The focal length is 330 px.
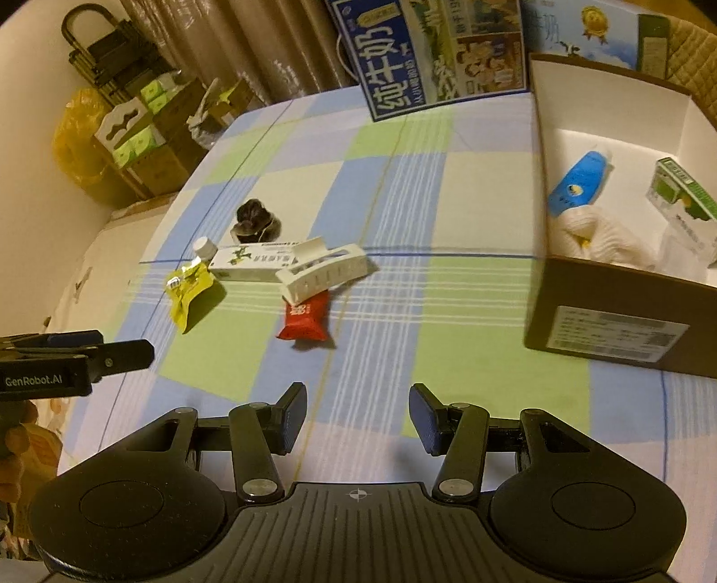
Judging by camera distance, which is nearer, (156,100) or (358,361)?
(358,361)

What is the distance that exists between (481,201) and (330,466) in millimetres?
305

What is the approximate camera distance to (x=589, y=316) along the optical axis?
177mm

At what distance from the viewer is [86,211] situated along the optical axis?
4.184ft

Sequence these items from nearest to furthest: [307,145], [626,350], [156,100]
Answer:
1. [626,350]
2. [307,145]
3. [156,100]

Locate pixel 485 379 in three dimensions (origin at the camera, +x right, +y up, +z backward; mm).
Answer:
(101, -54, -246)

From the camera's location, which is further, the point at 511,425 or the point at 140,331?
the point at 140,331

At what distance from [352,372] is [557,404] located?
171 mm

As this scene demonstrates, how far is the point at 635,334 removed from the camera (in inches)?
6.70

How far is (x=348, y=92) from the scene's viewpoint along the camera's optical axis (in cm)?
58.1

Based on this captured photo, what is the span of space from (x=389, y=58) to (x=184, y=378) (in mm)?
506

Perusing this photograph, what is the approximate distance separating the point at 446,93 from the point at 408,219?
0.27 meters

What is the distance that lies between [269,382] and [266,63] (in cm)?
173.9

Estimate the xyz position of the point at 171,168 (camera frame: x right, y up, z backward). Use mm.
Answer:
(-729, 558, -1089)

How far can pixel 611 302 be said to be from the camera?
157 mm

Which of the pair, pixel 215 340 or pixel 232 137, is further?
pixel 232 137

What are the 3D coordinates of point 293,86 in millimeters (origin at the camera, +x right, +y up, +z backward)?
(-338, 1184, -1469)

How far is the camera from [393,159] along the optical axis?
0.42 meters

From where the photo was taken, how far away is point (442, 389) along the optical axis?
0.831ft

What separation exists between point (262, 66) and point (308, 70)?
0.29 meters

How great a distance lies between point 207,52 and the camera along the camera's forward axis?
4.082 ft

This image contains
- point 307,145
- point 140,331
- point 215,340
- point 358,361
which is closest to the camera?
point 358,361

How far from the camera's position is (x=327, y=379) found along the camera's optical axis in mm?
288
